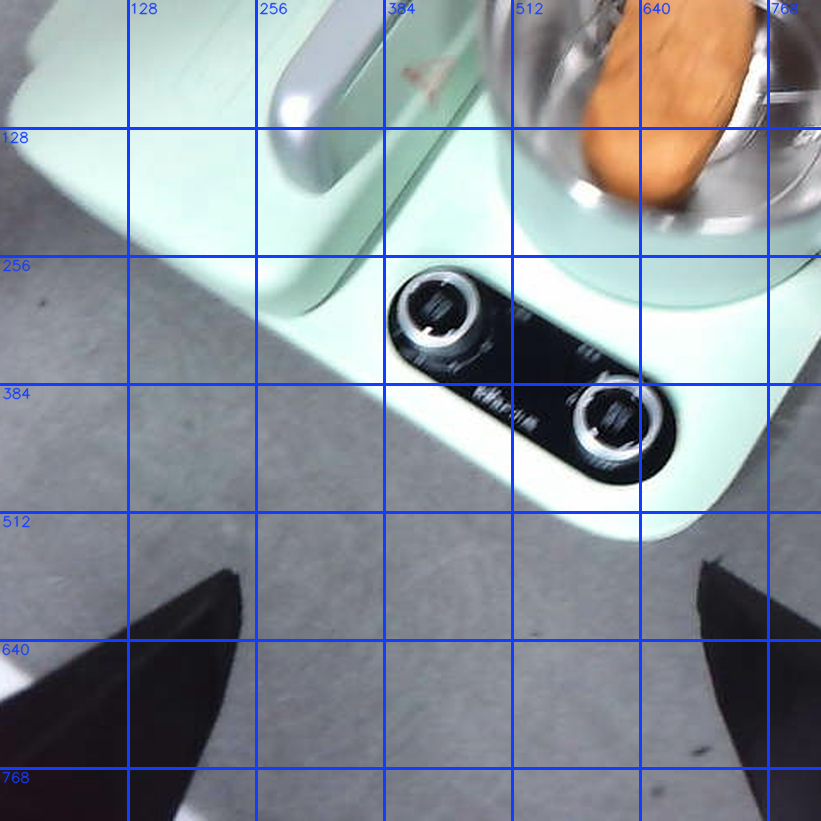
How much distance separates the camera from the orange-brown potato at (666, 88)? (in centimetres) 25.2
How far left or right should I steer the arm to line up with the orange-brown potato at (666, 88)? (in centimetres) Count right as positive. 6.4
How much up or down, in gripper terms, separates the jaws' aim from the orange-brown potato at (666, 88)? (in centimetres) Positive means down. -7.8
